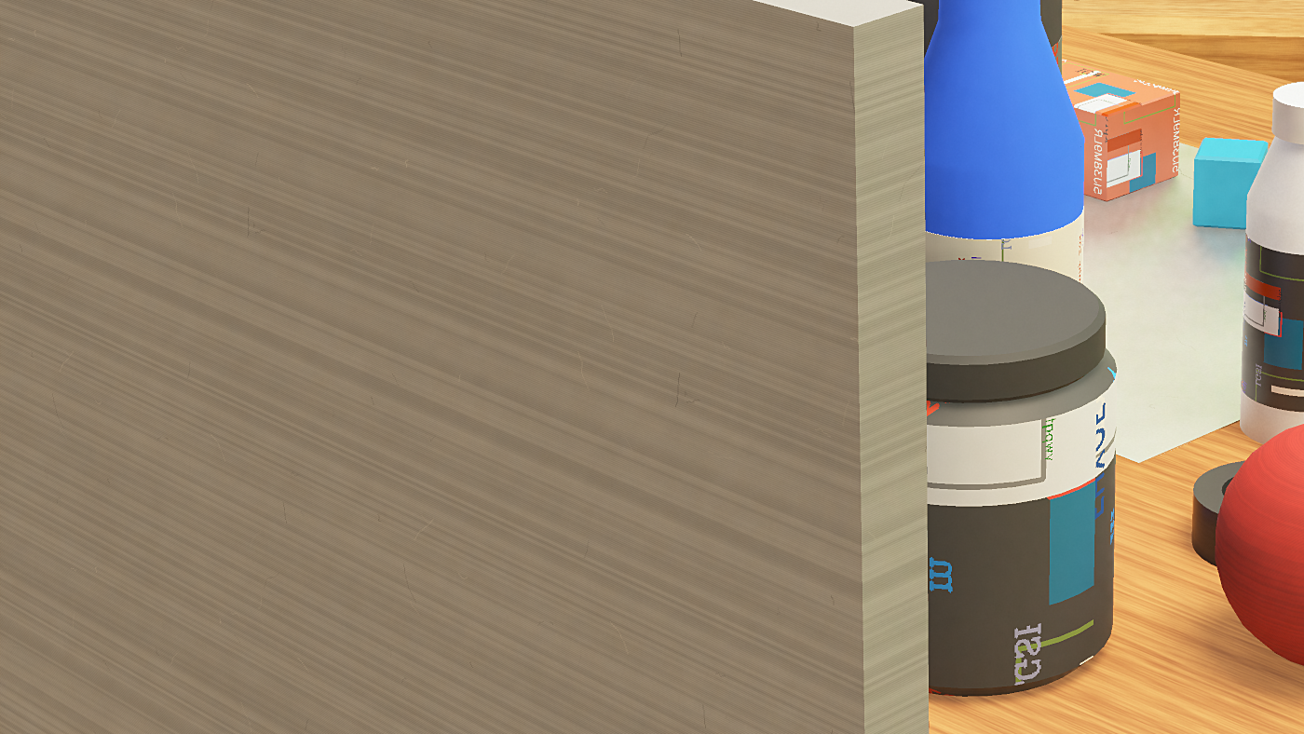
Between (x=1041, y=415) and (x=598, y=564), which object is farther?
(x=1041, y=415)

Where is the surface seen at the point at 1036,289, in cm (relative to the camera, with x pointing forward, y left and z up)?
(101.2, -11.6, 2.4)

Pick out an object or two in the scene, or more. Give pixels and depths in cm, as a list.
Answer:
- block [1225,181]: 136.0 cm

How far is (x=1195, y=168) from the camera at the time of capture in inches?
53.60

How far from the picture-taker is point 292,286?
835 millimetres

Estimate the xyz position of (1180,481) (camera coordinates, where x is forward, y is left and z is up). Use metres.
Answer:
(1.146, -0.181, -0.039)

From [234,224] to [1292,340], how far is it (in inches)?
17.51

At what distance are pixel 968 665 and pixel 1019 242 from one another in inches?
5.41

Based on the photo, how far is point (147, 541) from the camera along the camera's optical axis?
3.043 feet

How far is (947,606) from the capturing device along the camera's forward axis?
992mm

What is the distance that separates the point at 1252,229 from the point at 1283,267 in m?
0.02

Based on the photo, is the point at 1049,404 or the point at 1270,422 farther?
the point at 1270,422

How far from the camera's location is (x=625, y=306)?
0.74m

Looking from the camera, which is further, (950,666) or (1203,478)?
(1203,478)

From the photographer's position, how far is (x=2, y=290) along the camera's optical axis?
3.111 feet

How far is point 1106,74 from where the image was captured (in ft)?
4.72

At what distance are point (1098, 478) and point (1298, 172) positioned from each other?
0.619 ft

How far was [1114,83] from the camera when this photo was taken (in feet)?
4.68
